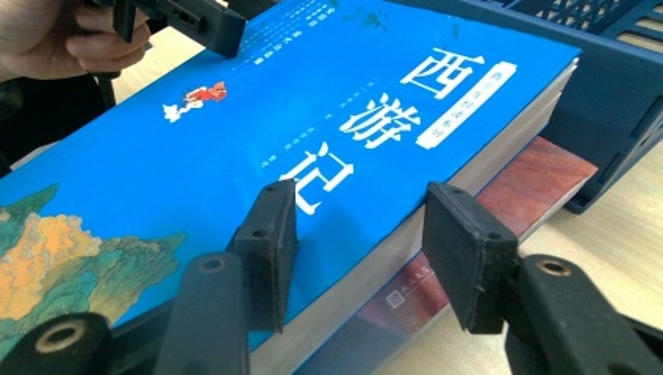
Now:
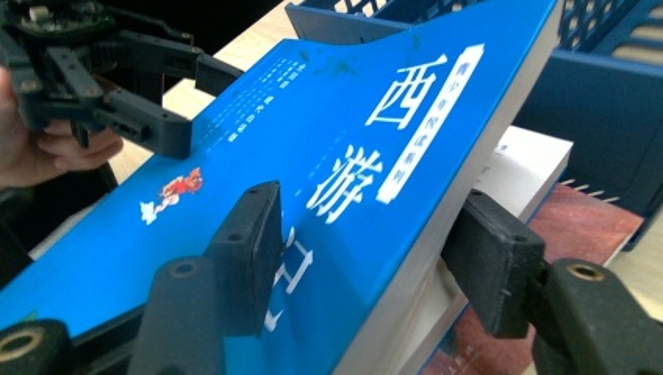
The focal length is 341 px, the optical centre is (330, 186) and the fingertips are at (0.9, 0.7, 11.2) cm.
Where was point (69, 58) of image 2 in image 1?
out of view
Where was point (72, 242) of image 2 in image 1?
[94, 131]
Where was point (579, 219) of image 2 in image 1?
[550, 164]
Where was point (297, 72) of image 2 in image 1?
[326, 14]
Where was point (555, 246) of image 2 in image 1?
[528, 182]
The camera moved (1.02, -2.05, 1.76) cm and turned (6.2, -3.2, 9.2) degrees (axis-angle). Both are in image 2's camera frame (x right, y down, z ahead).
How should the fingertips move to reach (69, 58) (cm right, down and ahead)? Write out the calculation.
Match in image 1: out of view, so can't triangulate
Estimated depth ≈ 17.0 cm
Right of the camera ≈ -13.2 cm
Down from the camera ≈ -6.5 cm
From the fingertips = (right, down, depth) - fingertips = (-13.2, -6.5, 17.0) - (0.9, 0.7, 11.2) = (-14.1, -7.2, 5.8) cm
Between the fingers? no
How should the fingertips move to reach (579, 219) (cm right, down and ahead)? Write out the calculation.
Match in image 1: (550, 164)
Lens distortion: small
With the camera's turn undone = (550, 164) rotated by (-6.2, 3.2, -9.2) degrees = (573, 163)
Parallax in y = 163 - 219 = -56 px
Pixels from centre = 163 - 186 = -23 px
Depth = (focal length × move down - pixels from centre × move ahead) / parallax = (341 × (-2.05) - (-23) × 1.76) / (-56) = (-699.05 - (-40.48)) / (-56) = -658.57 / (-56) = 11.8 cm
Right of the camera = (x - centre x) × depth / focal length = (579 - 330) × 11.8 / 341 = 8.6 cm
Down from the camera = (y - centre y) × depth / focal length = (219 - 186) × 11.8 / 341 = 1.1 cm
From the fingertips = (right, down, depth) - fingertips = (8.6, 1.1, 11.8) - (0.9, 0.7, 11.2) = (7.7, 0.4, 0.6) cm
Between the fingers? no
